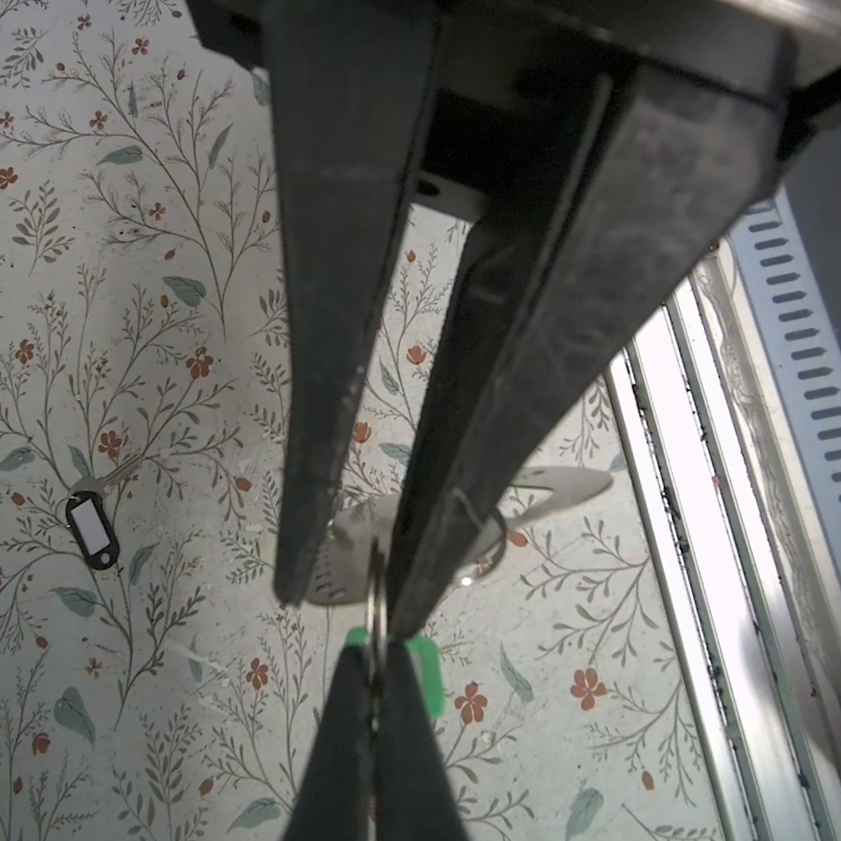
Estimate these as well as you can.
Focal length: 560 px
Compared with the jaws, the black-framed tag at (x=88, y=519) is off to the left.
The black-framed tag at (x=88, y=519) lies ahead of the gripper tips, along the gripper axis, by 22 cm.
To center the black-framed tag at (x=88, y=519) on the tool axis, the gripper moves 17 cm to the left and 16 cm down.
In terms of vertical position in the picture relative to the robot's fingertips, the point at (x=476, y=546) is further up.
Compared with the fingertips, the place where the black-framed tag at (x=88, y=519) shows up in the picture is higher.
